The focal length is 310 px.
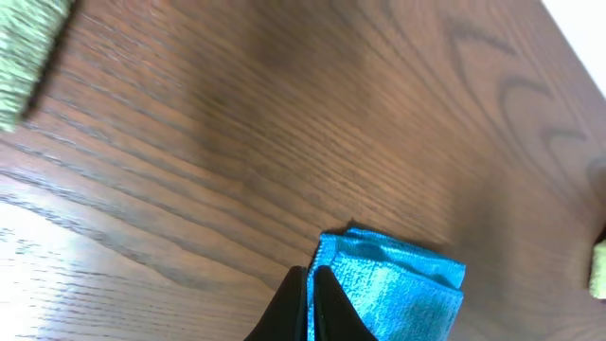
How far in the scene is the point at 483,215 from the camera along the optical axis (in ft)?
1.041

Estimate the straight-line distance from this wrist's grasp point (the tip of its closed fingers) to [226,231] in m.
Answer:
0.106

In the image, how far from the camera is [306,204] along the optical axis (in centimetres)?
21.4

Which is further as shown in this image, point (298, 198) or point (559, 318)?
point (559, 318)

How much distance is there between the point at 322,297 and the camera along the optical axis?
0.070 m

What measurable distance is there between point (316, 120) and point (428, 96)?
10.9 centimetres

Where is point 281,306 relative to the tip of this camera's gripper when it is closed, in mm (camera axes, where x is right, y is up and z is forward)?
(-4, 4, -28)

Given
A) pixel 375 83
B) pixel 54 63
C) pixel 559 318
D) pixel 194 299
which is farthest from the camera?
pixel 559 318

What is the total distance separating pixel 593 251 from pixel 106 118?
0.644 metres

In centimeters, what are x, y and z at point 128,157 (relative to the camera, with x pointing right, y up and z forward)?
(-9.2, 0.7, 15.8)

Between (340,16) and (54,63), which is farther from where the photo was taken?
(340,16)

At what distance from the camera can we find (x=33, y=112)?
5.42 inches

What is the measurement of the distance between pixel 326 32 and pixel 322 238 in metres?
0.141

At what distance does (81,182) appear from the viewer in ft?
0.494

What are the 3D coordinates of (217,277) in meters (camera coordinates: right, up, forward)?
(-0.055, -0.066, 0.192)

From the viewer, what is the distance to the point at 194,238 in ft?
0.594

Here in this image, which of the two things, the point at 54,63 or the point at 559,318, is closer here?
the point at 54,63

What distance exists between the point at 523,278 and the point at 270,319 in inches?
17.14

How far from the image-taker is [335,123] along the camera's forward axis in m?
0.215

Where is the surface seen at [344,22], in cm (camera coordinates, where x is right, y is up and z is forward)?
(2.6, 10.0, 20.6)

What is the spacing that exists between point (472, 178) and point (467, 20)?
5.65 inches

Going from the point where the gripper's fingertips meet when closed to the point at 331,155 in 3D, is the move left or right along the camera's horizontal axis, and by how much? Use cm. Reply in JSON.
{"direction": "right", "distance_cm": 2.0}

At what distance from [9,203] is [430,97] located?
10.88 inches

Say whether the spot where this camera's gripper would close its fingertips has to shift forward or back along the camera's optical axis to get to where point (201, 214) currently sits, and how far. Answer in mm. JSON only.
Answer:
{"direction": "forward", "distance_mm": 85}

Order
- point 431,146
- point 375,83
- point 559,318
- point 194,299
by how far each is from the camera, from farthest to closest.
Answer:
point 559,318 → point 431,146 → point 375,83 → point 194,299

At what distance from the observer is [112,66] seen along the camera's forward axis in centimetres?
14.9

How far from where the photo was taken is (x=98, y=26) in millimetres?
144
